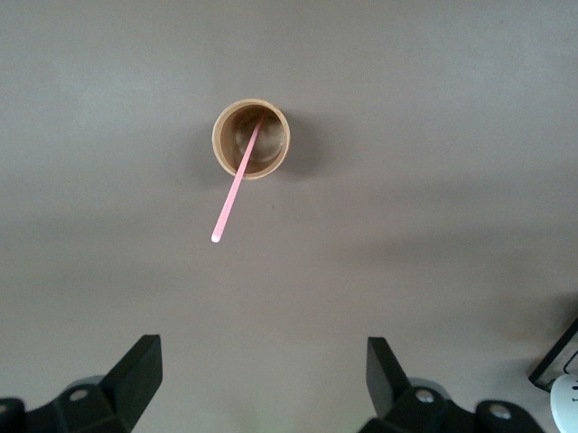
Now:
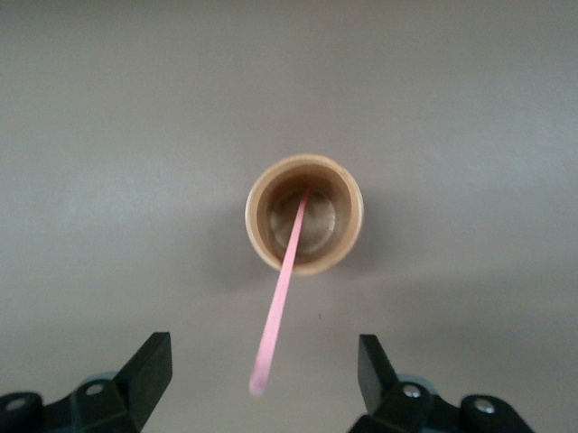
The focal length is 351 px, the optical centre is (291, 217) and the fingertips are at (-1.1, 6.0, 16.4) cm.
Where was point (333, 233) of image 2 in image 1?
[282, 148]
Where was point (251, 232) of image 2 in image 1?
[216, 150]
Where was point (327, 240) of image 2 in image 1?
[278, 152]
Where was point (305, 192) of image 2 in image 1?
[261, 117]
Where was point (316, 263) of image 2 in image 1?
[260, 173]
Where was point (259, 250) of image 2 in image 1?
[221, 163]
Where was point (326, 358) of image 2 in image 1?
[277, 236]
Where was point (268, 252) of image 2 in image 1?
[228, 164]
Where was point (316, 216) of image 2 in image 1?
[270, 134]
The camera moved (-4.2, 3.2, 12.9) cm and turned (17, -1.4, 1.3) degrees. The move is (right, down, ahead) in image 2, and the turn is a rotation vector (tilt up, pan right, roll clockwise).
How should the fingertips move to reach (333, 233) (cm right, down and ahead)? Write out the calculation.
Same point in image 1: (282, 148)
Lens distortion: small
Corrected for the turn = (282, 148) rotated by (-17, 1.4, -1.3) degrees = (290, 253)
Shift in x = 290 − 333 = -43 px
Pixels from centre = 290 − 291 = -1 px
Depth = (focal length × move right − pixels from centre × move ahead) / shift = (351 × (-4.2) − (-1) × 12.9) / (-43) = (-1474.2 − (-12.9)) / (-43) = -1461.3 / (-43) = 34.0 cm
Right of the camera = (x − centre x) × depth / focal length = (333 − 291) × 34.0 / 351 = 4.1 cm
Down from the camera = (y − centre y) × depth / focal length = (233 − 217) × 34.0 / 351 = 1.5 cm
From the fingertips = (right, down, depth) − fingertips = (4.1, 1.5, 34.0) − (-1.1, 6.0, 16.4) = (5.2, -4.5, 17.6) cm
Between the fingers? no
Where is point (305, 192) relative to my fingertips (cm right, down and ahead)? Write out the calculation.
Same point in image 1: (261, 117)
Lens distortion: small
Corrected for the turn = (261, 117) rotated by (-17, 1.4, -1.3) degrees = (270, 224)
Shift in x = 270 − 305 = -35 px
Pixels from centre = 270 − 291 = -21 px
Depth = (focal length × move right − pixels from centre × move ahead) / shift = (351 × (-4.2) − (-21) × 12.9) / (-35) = (-1474.2 − (-270.9)) / (-35) = -1203.3 / (-35) = 34.4 cm
Right of the camera = (x − centre x) × depth / focal length = (305 − 291) × 34.4 / 351 = 1.4 cm
Down from the camera = (y − centre y) × depth / focal length = (192 − 217) × 34.4 / 351 = -2.5 cm
From the fingertips = (right, down, depth) − fingertips = (1.4, -2.5, 34.4) − (-1.1, 6.0, 16.4) = (2.5, -8.5, 18.0) cm
Between the fingers? no
